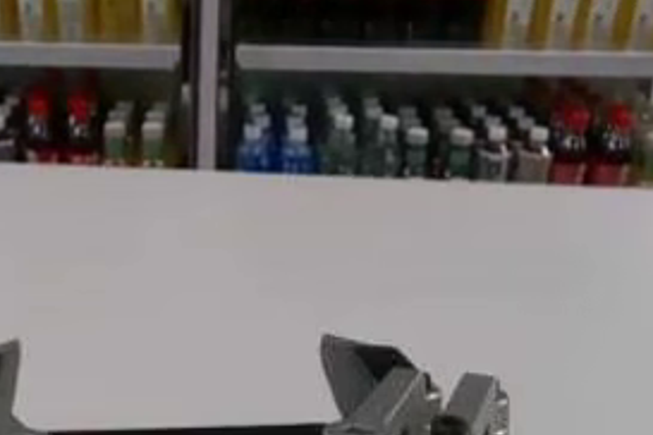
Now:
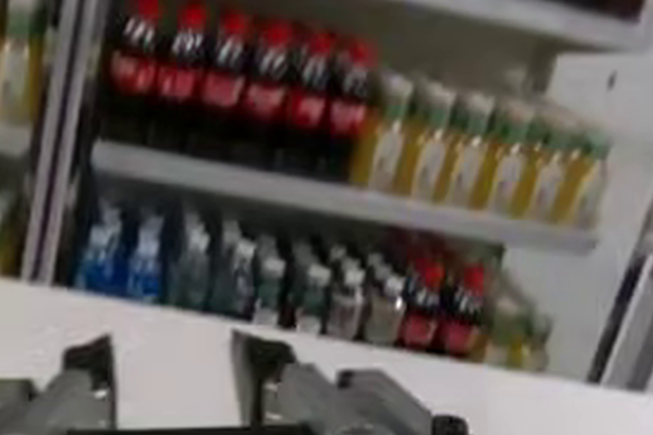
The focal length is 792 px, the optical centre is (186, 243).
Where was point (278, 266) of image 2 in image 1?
[422, 133]
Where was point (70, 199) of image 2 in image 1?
[222, 101]
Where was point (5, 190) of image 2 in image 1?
[162, 102]
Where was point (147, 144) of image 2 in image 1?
[284, 38]
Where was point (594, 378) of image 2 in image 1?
out of view
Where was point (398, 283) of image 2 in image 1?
[542, 132]
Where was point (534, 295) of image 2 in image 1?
out of view
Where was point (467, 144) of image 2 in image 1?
out of view
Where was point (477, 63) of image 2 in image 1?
out of view
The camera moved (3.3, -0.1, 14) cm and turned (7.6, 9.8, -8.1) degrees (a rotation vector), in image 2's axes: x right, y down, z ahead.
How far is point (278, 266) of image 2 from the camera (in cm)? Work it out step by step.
In image 1: (422, 133)
Lens distortion: small
Without the rotation = (422, 133) rotated by (-7.6, -9.8, 8.1) degrees = (285, 264)
Shift in x = 285 - 278 = 7 px, too small to triangulate
Estimated depth ≈ 134.3 cm
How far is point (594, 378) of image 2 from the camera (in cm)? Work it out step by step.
In image 1: out of view, so can't triangulate
Estimated depth ≈ 135.7 cm
